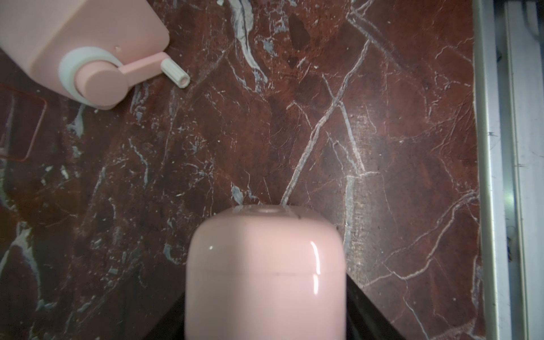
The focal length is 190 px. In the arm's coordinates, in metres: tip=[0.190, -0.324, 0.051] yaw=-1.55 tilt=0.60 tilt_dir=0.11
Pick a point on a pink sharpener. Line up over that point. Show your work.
Pink sharpener: at (265, 280)
Going straight down, the gripper lands at: (272, 276)
Offset right in the picture ≈ 0.000 m
Offset up in the picture ≈ 0.014 m (measured in the arm's xy plane; from this camera angle, the point appears below the landing spot)
Picture right, in the arm's axes = (cos(yaw), sin(yaw)) = (cos(-1.55), sin(-1.55)) = (0.021, -1.000)
Picture up, in the arm's axes = (-sin(yaw), cos(yaw)) = (1.000, 0.021)
Move = offset right * picture right + offset up * picture up = 0.000 * (0.021, -1.000) + 0.014 * (1.000, 0.021) = (0.014, 0.000) m
Target = tip + move = (0.190, -0.324) + (0.014, 0.000) = (0.204, -0.324) m
Length of the move = sqrt(0.014^2 + 0.000^2) = 0.014 m
Lined up to begin with (within 0.02 m)? 0.014 < 0.02, so yes
